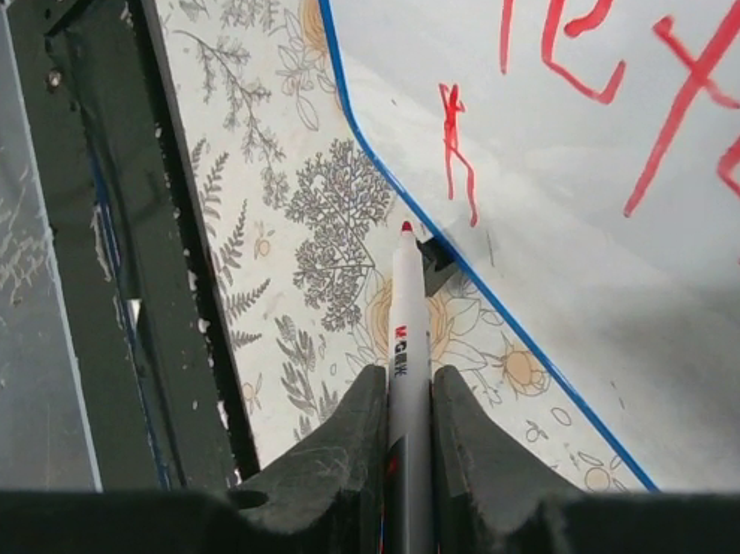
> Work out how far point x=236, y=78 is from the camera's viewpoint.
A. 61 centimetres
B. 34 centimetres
B
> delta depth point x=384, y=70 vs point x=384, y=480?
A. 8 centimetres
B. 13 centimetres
A
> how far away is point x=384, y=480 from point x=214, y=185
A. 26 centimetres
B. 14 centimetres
A
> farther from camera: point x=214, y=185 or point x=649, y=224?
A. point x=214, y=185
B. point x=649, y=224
A
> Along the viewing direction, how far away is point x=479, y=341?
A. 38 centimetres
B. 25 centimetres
B
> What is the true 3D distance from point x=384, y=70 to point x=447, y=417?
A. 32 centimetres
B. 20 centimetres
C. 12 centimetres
C
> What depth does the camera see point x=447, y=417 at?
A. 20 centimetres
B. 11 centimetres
B
